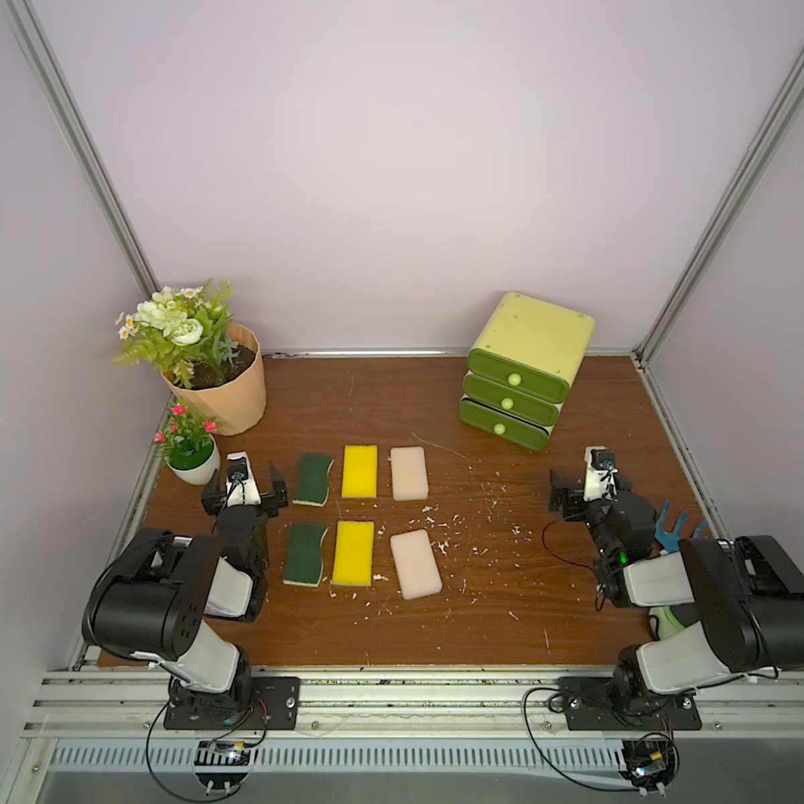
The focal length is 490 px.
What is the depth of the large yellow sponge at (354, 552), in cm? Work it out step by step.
Actual size ≈ 11.5 cm
Edge pixels: (354, 520), (354, 585)
Size in the image = 585 − 520 = 65 px
Distance = focal length × actual size ÷ size in the image = 490 × 11.5 ÷ 65 = 86.7 cm
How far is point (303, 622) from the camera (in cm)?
83.1
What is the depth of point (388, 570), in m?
0.886
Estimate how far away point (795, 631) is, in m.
0.440
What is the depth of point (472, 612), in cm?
84.7
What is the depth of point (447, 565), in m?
0.892
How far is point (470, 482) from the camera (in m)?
1.004
